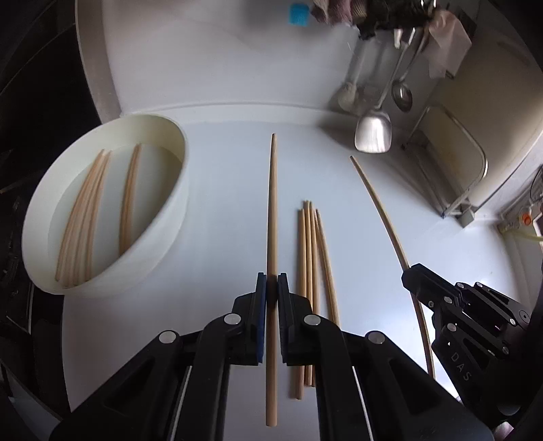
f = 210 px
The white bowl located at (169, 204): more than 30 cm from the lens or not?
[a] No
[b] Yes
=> a
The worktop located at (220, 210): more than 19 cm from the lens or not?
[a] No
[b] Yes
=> b
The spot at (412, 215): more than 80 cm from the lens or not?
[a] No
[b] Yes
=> a
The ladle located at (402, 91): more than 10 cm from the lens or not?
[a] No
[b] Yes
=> b
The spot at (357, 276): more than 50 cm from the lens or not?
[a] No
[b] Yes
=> a
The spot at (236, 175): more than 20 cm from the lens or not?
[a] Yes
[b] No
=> a
